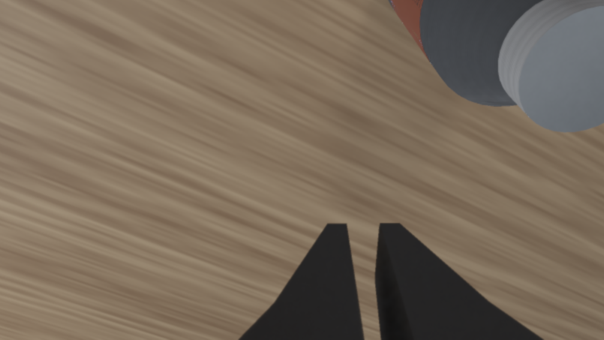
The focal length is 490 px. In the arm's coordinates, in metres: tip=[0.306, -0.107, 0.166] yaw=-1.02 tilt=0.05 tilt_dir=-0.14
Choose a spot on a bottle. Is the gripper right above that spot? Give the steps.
Bottle: at (521, 44)
Going straight down, the gripper lands at: (322, 35)
Gap right in the picture ≈ 0.038 m
Gap up in the picture ≈ 0.034 m
Picture right, in the arm's axes = (cos(yaw), sin(yaw)) = (cos(-1.02), sin(-1.02)) = (0.523, -0.852)
Picture up, in the arm's axes = (-sin(yaw), cos(yaw)) = (0.852, 0.523)
Move = gap right * picture right + gap up * picture up = 0.038 * (0.523, -0.852) + 0.034 * (0.852, 0.523) = (0.049, -0.015) m
Goal = tip + move = (0.306, -0.107) + (0.049, -0.015) = (0.355, -0.122) m
Distance to move = sqrt(0.049^2 + (-0.015)^2) = 0.051 m
Lined up (within 0.02 m)? 0.051 >= 0.02, so no
